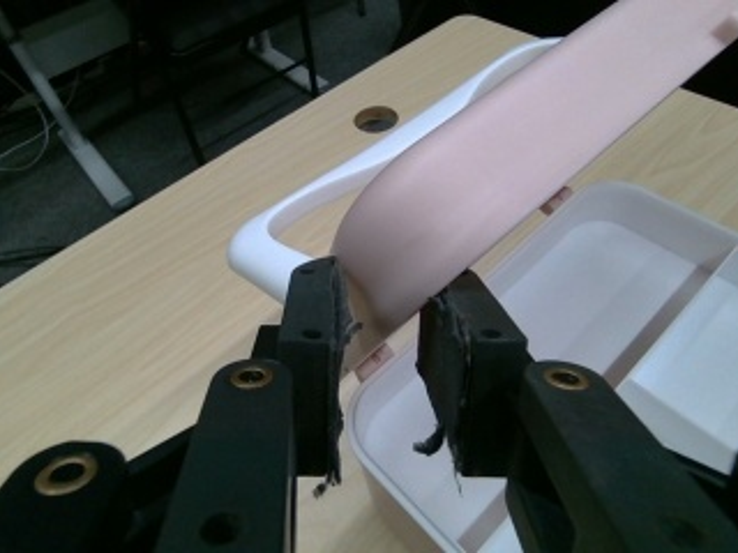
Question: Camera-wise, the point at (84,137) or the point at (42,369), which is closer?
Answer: point at (42,369)

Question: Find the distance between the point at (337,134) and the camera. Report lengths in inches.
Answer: 21.7

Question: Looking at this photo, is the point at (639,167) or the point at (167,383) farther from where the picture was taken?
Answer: point at (639,167)

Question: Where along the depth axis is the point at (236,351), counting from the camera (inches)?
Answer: 15.4

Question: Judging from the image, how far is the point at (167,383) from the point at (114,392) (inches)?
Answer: 1.7

